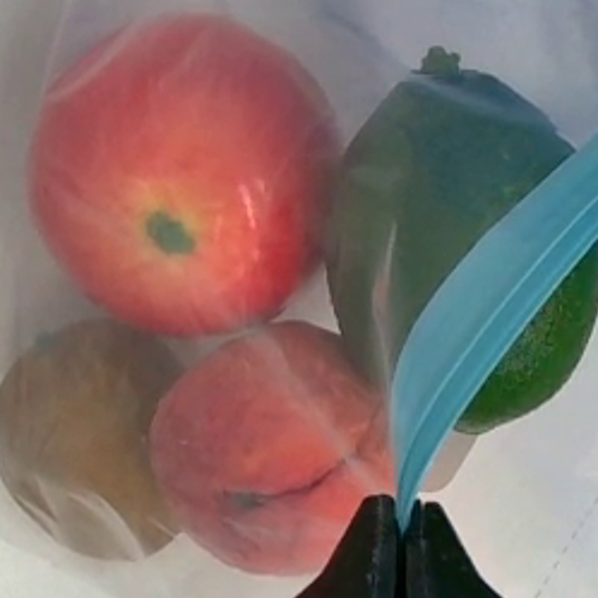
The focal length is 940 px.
> One person says the green avocado @ (452, 150) is left of the red fruit @ (270, 445) in the camera view; another says right. Which word did the mistaken person use: left or right?
left
> With only leftward moves allowed in the camera's view, which of the green avocado @ (452, 150) or the brown kiwi @ (73, 409) should be moved to close the gap between them?
the green avocado
> Which way would you flick the brown kiwi @ (73, 409), left or right from the camera's view, to widen its gap to the red fruit @ (270, 445)?
left
> Reading the picture downward from its upper edge, which comes last, the red fruit @ (270, 445) or the green avocado @ (452, 150)?
the red fruit
